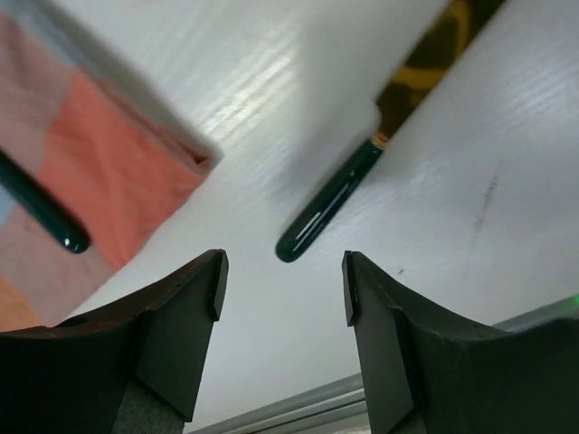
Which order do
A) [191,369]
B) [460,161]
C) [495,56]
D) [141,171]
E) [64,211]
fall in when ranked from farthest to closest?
[64,211] > [141,171] > [460,161] > [495,56] > [191,369]

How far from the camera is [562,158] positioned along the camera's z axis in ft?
0.476

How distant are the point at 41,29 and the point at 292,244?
149 millimetres

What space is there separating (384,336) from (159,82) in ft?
0.476

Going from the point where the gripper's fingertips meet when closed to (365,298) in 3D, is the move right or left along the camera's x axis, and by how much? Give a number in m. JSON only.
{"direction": "right", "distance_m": 0.027}

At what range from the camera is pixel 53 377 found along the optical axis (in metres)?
0.051

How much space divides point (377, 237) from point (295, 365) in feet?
0.412

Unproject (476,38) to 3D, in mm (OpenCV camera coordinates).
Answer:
(66, -65, 129)

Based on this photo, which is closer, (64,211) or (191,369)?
(191,369)

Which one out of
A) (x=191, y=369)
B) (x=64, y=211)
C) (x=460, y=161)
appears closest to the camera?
(x=191, y=369)

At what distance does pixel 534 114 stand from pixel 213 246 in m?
0.168

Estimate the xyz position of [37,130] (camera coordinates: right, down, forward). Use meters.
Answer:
(-0.135, -0.044, 0.182)

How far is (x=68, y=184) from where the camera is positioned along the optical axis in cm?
19.9

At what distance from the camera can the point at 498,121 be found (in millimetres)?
142

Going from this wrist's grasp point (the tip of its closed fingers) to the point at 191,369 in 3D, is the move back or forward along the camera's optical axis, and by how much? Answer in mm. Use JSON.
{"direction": "back", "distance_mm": 39}

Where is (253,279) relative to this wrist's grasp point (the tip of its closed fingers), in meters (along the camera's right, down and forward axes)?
(-0.021, 0.020, 0.065)

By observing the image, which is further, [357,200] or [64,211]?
[64,211]

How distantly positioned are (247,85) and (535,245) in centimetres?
15.3

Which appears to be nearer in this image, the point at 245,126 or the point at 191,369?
the point at 191,369

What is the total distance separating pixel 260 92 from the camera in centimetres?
15.5

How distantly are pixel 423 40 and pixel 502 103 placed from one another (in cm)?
4.1

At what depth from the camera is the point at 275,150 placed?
0.168m

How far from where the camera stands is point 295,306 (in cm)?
22.0

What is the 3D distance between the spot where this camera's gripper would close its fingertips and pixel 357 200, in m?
0.050

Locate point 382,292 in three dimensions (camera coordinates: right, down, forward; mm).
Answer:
(23, 22, 98)

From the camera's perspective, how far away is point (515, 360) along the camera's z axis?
0.040m

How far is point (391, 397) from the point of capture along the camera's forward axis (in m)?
0.081
